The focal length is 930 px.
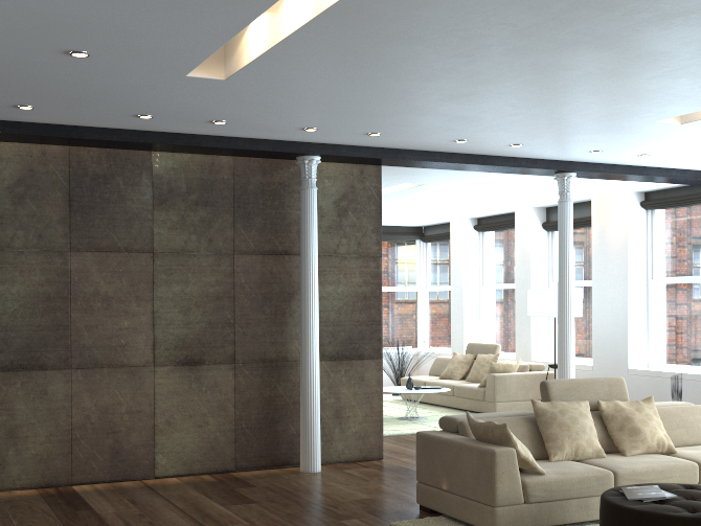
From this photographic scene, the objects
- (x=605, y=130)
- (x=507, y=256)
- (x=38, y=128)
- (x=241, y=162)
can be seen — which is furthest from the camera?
(x=507, y=256)

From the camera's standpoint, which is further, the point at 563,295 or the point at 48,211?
the point at 563,295

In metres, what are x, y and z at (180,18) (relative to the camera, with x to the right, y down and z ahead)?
(-0.87, -1.24, 4.76)

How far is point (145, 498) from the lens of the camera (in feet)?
23.8

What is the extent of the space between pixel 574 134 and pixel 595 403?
2.39m

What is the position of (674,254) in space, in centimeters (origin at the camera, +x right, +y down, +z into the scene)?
(415, -10, 1212)

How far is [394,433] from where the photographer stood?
10.8 metres

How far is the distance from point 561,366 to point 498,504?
402cm

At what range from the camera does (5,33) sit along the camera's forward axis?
16.3ft

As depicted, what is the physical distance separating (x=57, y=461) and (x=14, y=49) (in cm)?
382

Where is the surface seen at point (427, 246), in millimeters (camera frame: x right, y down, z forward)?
(1443, -309, 17579)

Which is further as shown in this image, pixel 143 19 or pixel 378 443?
pixel 378 443

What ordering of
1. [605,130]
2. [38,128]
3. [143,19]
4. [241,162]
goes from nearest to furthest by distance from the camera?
[143,19] < [38,128] < [605,130] < [241,162]

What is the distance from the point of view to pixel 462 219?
52.0ft

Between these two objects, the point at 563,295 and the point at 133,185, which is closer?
the point at 133,185

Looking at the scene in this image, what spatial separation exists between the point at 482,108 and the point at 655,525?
10.8 feet

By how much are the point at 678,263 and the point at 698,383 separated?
1.66 meters

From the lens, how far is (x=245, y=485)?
777 cm

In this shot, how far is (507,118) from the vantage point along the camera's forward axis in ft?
24.5

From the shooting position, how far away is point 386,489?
24.9ft

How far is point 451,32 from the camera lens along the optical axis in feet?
16.7

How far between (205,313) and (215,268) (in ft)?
1.37

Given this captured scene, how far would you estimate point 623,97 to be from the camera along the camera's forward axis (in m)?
6.77
